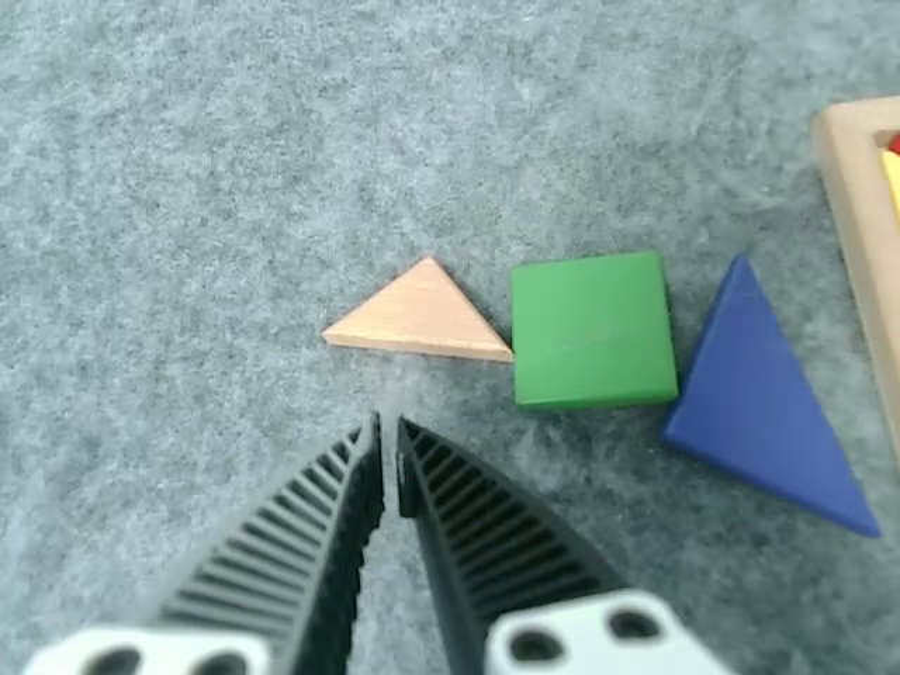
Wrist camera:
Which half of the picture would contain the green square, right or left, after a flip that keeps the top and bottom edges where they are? left
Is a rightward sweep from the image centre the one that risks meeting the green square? yes
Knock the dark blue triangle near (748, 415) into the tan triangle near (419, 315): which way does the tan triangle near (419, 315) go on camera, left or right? left
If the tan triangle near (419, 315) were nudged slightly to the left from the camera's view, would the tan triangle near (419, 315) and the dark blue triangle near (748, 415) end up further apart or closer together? further apart
